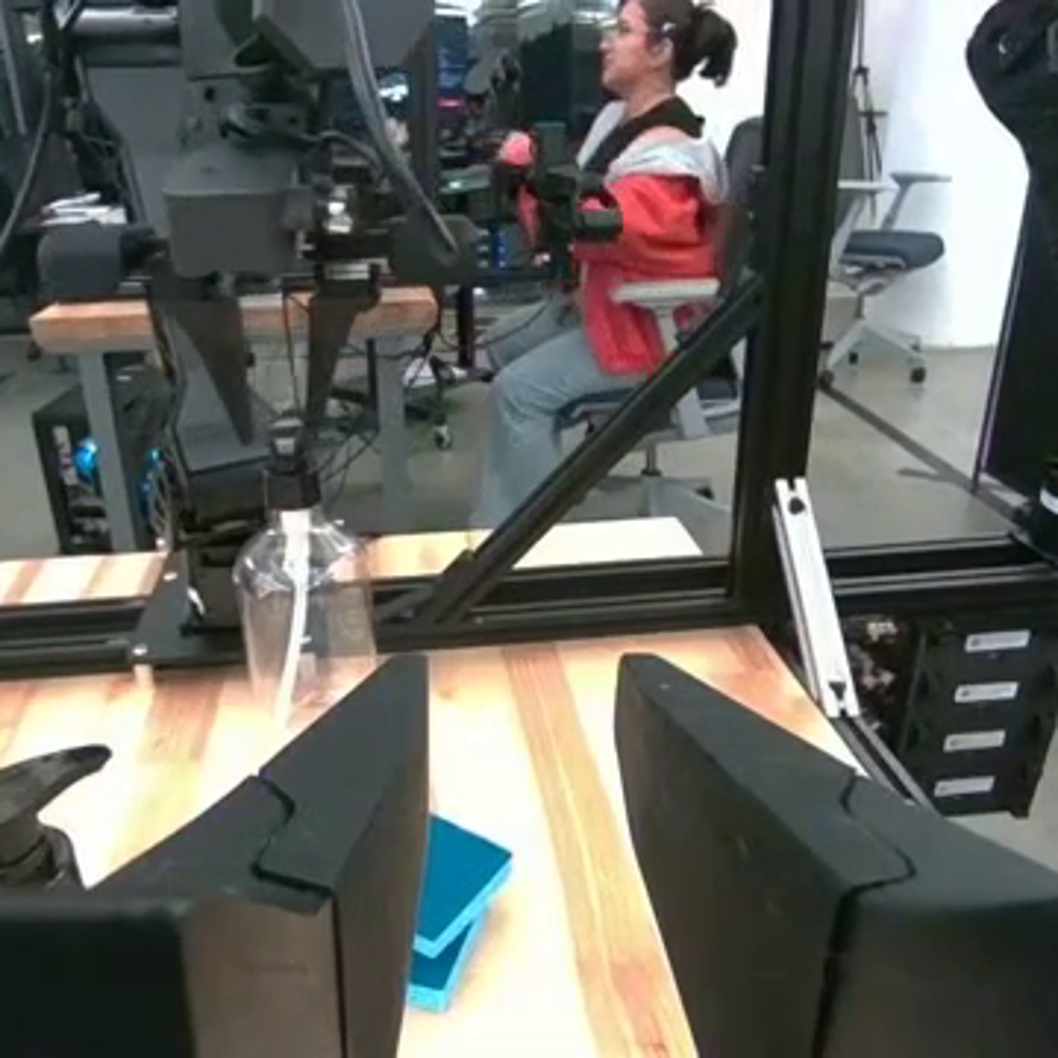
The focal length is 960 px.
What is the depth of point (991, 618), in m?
0.66
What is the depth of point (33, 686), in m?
0.63
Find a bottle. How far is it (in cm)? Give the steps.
Position in the image: (301, 574)
Endpoints: (237, 577), (365, 558)
Apparent size = √((365 - 237)² + (577 - 558)²) = 129 px
Actual size ≈ 7.1 cm
Depth = focal length × actual size / apparent size = 960 × 7.1 / 129 = 52.8 cm
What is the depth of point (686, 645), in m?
0.64
